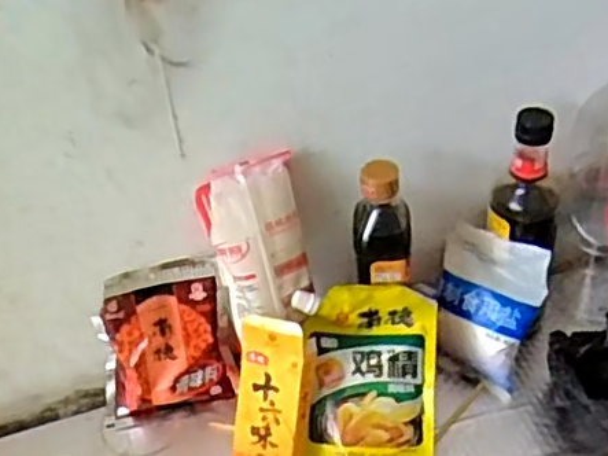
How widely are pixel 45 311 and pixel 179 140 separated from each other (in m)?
0.214

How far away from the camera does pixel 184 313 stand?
0.781 meters

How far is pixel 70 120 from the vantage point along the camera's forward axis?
646 millimetres

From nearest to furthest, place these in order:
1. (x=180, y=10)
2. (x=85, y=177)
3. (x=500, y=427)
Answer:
(x=180, y=10), (x=85, y=177), (x=500, y=427)

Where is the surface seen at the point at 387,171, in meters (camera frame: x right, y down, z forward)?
(0.069, -0.047, 0.676)

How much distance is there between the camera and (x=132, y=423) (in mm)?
803

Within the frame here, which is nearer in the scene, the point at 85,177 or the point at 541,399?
the point at 85,177

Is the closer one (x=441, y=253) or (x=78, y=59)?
(x=78, y=59)

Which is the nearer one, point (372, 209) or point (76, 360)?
point (372, 209)

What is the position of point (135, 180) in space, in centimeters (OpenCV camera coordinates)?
(-14.3, -4.0, 69.3)

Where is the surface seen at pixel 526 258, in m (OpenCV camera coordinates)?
(0.204, 0.028, 0.755)

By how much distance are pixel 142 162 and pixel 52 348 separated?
0.721 feet

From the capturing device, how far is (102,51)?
612 millimetres

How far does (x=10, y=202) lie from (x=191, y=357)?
0.232 meters

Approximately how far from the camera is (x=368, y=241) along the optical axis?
684 mm

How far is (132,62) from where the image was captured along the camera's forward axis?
0.623 metres

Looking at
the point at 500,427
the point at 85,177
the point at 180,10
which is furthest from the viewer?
the point at 500,427

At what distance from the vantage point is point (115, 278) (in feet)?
2.463

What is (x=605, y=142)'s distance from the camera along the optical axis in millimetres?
756

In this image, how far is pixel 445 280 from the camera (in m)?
0.800

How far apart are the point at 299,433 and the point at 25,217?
0.298m

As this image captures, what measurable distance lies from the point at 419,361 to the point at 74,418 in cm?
34.0

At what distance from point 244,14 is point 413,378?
348 mm
